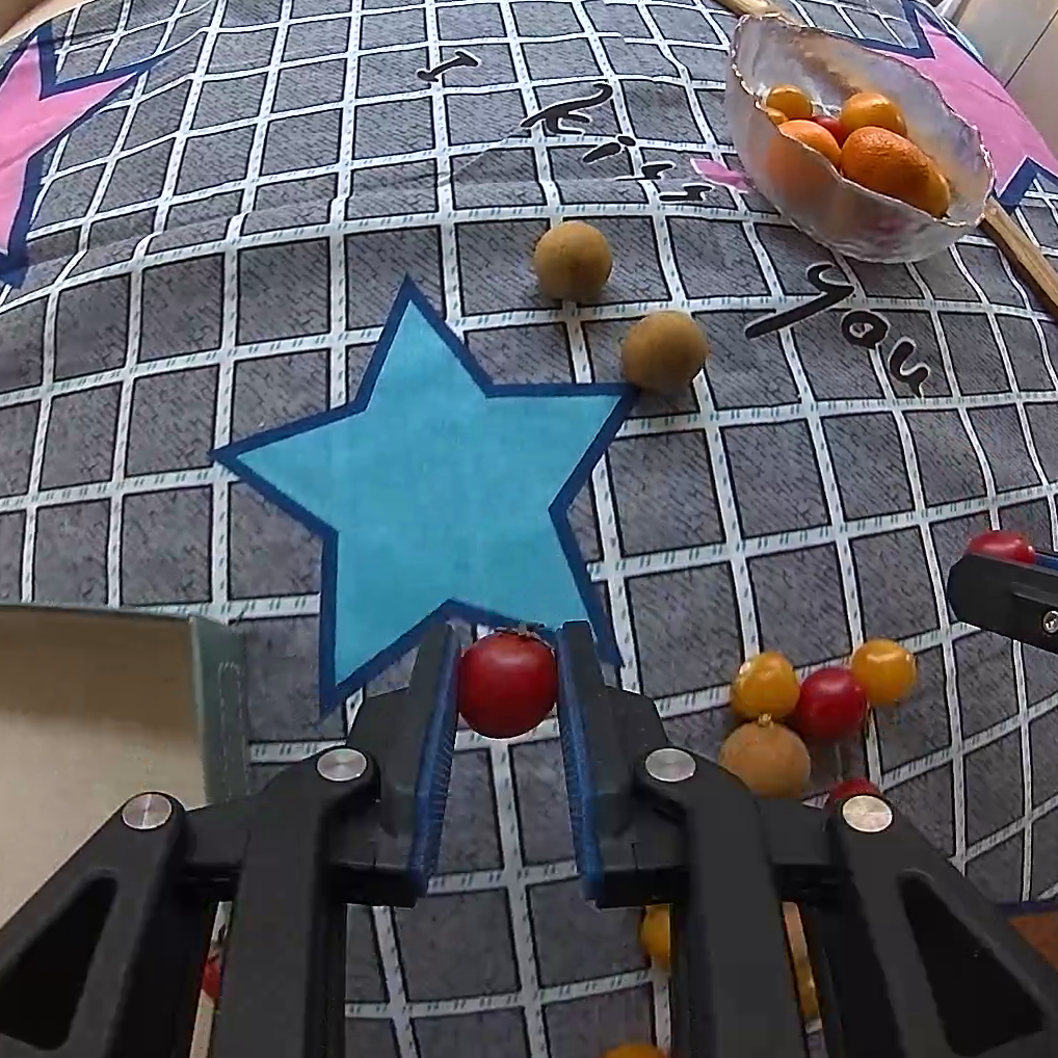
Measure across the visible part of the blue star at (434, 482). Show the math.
Physical size ≈ 10.7 cm
Edge pixels: (316, 533), (630, 399)
Size in pixels = √((630 - 316)² + (533 - 399)²) = 341 px
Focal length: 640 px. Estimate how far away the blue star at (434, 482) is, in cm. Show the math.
Depth = focal length · physical size / size in pixels = 640 · 10.7 / 341 = 20.1 cm
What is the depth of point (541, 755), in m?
0.170
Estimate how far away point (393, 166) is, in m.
0.232
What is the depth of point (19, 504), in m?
0.183
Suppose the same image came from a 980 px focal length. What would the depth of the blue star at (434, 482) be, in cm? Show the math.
Depth = focal length · physical size / size in pixels = 980 · 10.7 / 341 = 30.8 cm
